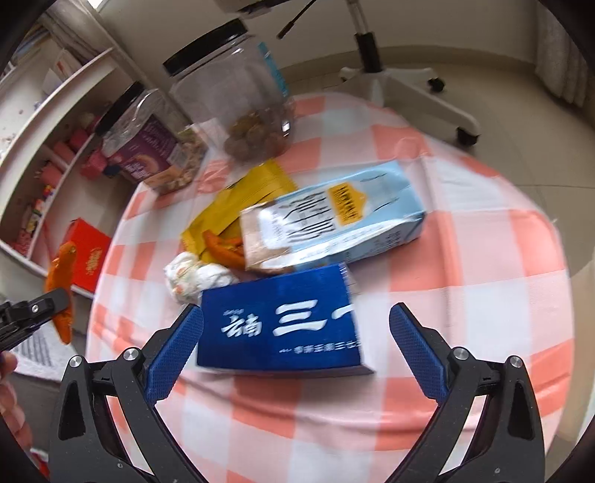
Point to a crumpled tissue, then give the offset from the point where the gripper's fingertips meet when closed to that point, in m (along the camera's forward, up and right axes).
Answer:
(193, 278), offset (0.037, 0.008, -0.084)

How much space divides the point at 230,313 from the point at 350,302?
0.07m

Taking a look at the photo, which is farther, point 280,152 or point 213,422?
point 280,152

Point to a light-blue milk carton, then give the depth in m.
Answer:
(334, 219), 0.142 m

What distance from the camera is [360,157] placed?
0.20 meters

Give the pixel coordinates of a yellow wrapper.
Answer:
[241,200]

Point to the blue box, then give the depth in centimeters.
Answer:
[279, 330], 11.7 centimeters

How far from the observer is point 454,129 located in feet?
1.53

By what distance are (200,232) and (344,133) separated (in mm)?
180

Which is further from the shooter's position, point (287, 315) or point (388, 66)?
point (388, 66)

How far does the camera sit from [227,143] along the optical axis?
24.8cm

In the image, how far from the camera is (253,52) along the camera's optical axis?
161mm

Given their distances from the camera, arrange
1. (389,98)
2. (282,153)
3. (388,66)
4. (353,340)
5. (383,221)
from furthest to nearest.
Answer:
(388,66) → (389,98) → (282,153) → (383,221) → (353,340)

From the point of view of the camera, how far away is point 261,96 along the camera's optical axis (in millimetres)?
191

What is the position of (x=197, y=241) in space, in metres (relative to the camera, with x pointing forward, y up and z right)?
(0.211, 0.002, -0.099)

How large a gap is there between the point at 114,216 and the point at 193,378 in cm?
140.5

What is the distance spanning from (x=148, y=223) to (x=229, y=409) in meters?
0.29

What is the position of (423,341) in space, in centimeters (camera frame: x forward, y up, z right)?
(7.4, -3.8, 4.9)

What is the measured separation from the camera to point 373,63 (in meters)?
0.42

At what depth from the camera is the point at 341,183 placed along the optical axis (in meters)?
0.15

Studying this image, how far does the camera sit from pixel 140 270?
10.22 inches
